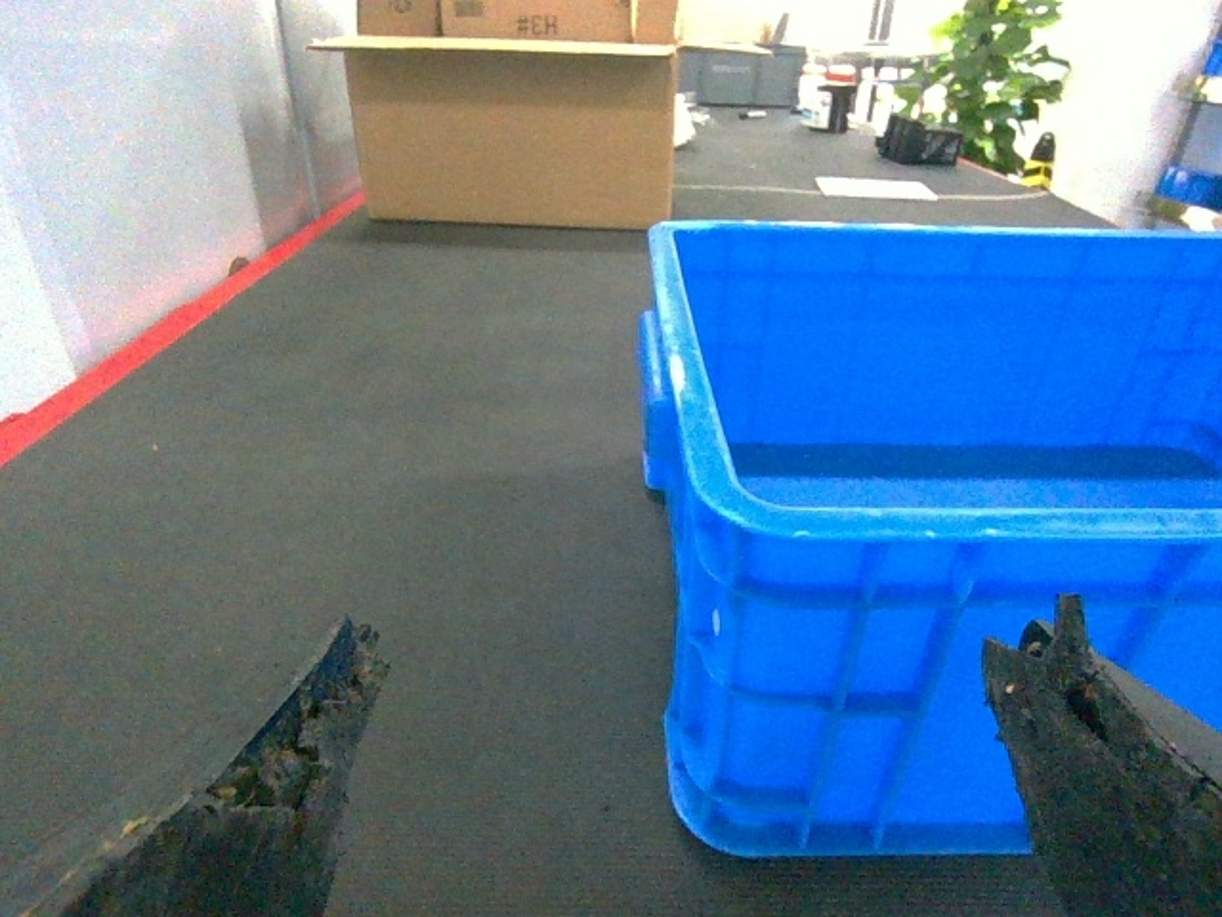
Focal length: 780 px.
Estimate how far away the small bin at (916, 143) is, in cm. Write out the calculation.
Physical size ≈ 16.8 cm
Edges: (885, 134), (957, 155)
Size in pixels = √((957 - 885)² + (155 - 134)²) = 75 px
Distance from the camera = focal length × physical size / size in pixels = 780 × 16.8 / 75 = 174.7 cm
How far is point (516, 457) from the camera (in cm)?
57.3
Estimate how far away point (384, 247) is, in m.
1.033
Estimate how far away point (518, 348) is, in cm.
76.0
